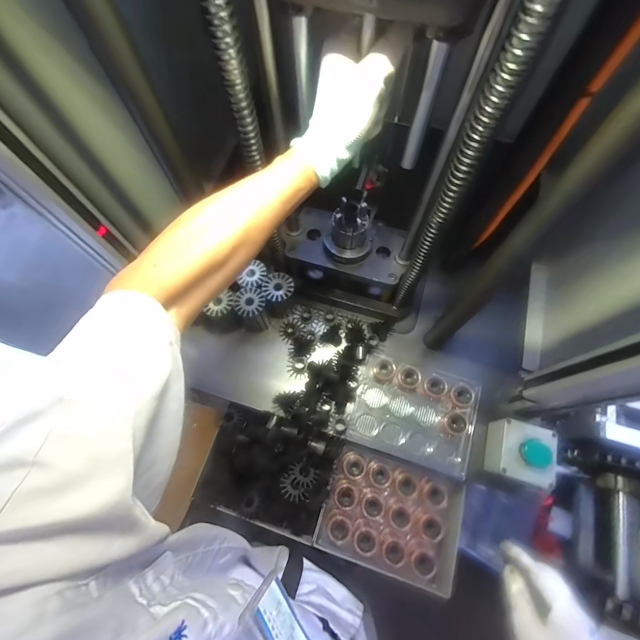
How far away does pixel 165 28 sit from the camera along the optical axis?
0.532m

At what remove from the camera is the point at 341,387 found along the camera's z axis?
1.824 feet

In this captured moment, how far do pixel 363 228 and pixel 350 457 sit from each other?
37.6 centimetres

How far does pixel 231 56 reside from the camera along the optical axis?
281 millimetres

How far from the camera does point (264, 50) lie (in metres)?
0.305

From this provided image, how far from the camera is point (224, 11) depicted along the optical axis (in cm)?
25.4

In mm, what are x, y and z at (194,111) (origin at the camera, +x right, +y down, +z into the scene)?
(-251, -416, 658)

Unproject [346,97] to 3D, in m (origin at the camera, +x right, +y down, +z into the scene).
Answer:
(0.023, -0.195, 0.289)

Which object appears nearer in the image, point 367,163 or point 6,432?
point 6,432

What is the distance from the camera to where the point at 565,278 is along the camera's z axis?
0.570 meters

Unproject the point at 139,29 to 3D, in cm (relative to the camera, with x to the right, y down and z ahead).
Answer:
(-27.0, -43.4, 49.3)

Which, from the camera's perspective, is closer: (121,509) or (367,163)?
(121,509)

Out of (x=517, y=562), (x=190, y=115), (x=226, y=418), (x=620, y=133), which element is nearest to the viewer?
(x=620, y=133)

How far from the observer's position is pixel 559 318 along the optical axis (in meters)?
0.556

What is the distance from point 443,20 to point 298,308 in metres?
0.453

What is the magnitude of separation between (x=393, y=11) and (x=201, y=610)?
0.419m

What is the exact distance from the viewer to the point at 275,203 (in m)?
0.294

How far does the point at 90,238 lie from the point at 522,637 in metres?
0.711

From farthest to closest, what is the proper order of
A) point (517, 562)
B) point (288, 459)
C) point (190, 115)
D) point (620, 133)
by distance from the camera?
point (190, 115) → point (288, 459) → point (517, 562) → point (620, 133)

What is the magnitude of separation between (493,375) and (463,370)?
5.4cm

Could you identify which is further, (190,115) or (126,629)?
(190,115)

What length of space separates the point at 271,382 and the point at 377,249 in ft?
0.957

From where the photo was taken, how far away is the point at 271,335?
611 millimetres
